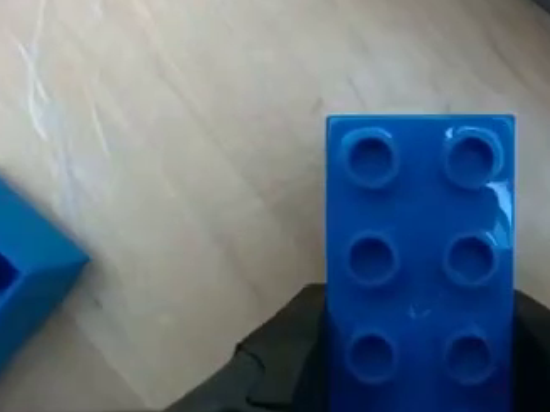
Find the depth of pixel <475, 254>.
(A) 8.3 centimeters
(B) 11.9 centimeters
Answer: A
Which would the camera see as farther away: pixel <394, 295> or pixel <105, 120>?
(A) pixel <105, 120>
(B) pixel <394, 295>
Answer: A
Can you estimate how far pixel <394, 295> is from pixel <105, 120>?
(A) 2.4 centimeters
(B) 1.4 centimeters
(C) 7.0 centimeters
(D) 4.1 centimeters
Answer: C
